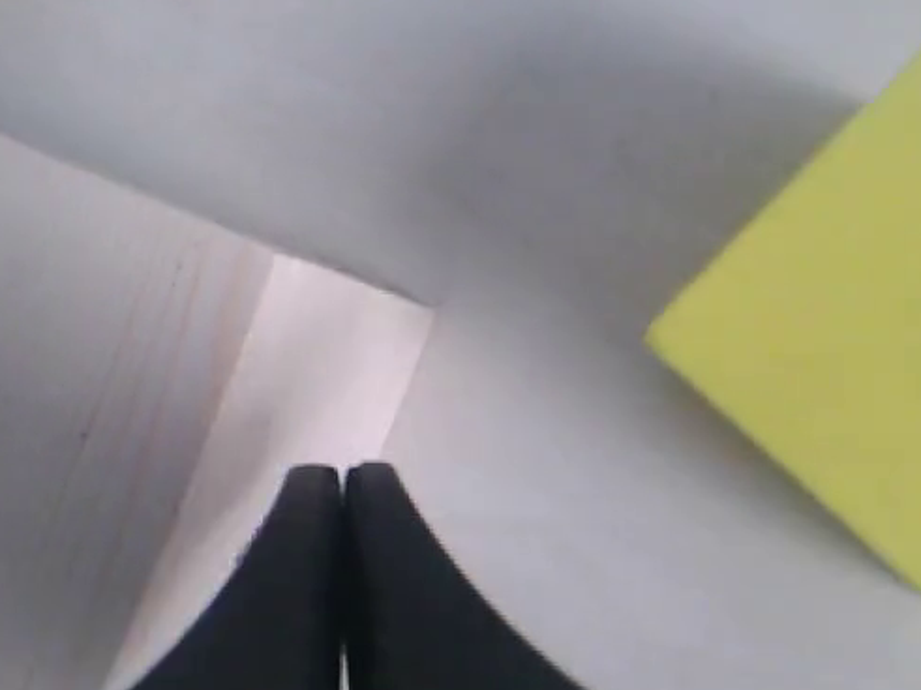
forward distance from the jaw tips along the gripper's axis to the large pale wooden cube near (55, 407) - 2 cm
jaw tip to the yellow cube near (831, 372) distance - 6 cm
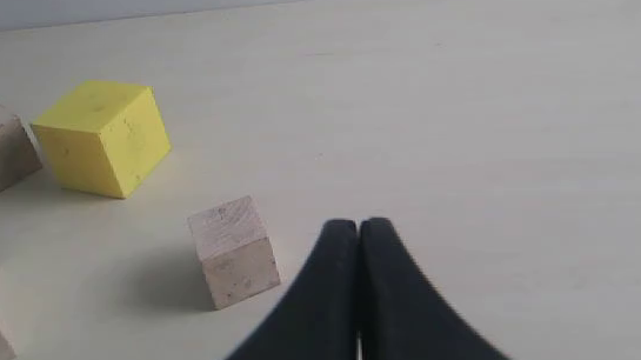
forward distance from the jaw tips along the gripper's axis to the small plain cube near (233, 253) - 17 cm
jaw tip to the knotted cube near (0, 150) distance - 41 cm
